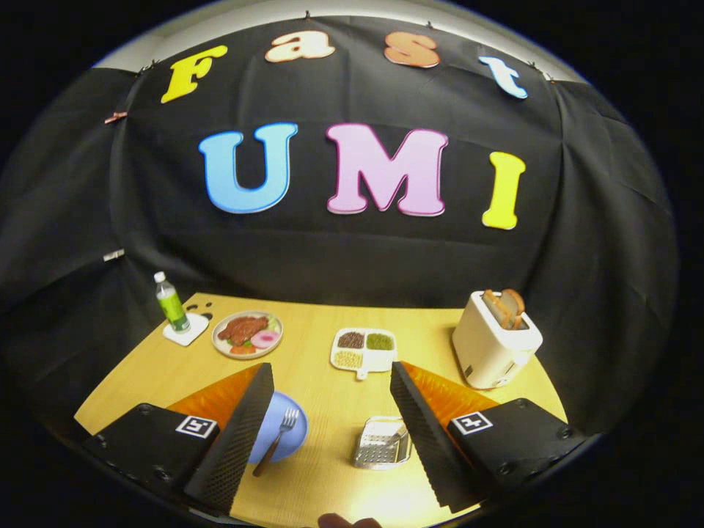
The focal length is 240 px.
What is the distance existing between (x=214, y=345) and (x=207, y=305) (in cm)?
28.4

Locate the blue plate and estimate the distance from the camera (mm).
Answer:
(291,433), 320 mm

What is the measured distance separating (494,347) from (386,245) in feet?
1.583

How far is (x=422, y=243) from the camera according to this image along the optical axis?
0.744 metres

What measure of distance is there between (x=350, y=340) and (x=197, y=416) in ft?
1.853

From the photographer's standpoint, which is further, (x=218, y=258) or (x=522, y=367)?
(x=218, y=258)

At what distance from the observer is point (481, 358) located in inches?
15.69

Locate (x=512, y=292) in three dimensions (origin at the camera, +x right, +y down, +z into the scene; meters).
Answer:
(0.337, 0.064, 0.417)

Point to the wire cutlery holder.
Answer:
(380, 443)

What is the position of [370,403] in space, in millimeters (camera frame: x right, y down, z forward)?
(44, 324, 411)

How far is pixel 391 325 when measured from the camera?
70.4 cm

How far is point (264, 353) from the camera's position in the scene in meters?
0.538

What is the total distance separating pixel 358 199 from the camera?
2.273 ft

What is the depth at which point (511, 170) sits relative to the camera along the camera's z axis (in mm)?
630

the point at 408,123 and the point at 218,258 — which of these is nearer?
the point at 408,123

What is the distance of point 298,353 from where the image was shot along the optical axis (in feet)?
1.853

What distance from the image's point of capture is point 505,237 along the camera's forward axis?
726mm

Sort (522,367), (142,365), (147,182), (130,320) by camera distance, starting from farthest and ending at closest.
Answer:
(130,320)
(147,182)
(142,365)
(522,367)

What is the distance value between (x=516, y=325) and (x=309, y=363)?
47.9cm
